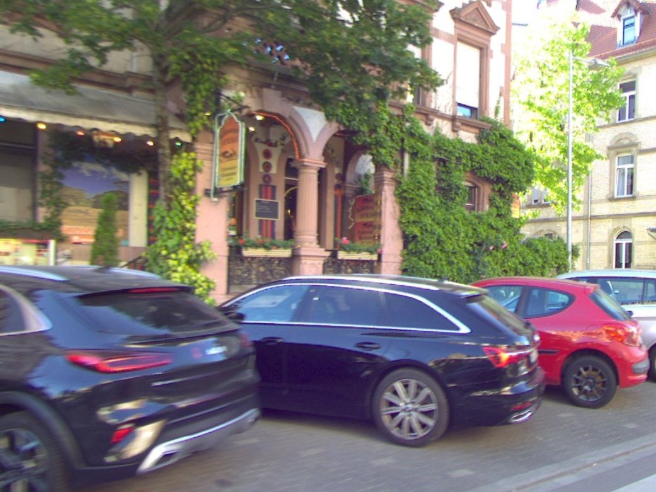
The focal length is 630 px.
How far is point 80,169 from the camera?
1156cm

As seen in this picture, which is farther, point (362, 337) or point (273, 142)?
point (273, 142)

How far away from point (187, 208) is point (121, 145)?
2.32 metres

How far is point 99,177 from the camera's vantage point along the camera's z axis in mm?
11736

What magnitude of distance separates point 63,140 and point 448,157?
9.13 meters

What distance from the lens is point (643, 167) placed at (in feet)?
96.9

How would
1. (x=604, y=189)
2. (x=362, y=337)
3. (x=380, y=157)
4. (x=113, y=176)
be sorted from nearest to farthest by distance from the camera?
(x=362, y=337)
(x=113, y=176)
(x=380, y=157)
(x=604, y=189)

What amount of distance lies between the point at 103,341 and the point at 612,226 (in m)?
31.3

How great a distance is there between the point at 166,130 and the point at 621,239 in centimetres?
2703

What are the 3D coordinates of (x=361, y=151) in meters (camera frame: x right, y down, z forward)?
(0.78, -2.03, 14.19)

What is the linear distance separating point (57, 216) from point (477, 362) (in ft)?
28.0

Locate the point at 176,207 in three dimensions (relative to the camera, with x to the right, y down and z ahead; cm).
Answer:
(-238, -57, 1030)

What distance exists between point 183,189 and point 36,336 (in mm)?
6729

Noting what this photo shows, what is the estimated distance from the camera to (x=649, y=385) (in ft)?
27.0

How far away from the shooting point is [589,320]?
7.14m

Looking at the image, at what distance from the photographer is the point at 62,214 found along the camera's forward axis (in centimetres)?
1135

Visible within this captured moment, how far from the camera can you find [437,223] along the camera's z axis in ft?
42.7

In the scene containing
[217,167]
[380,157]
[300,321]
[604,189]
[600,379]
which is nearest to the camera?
[300,321]

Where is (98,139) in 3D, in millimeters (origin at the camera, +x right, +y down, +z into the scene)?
(-3828, -1713, 11183)

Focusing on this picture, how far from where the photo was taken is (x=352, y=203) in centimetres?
1439

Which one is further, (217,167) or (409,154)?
(409,154)

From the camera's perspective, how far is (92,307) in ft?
13.5

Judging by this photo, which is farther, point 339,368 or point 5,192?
point 5,192
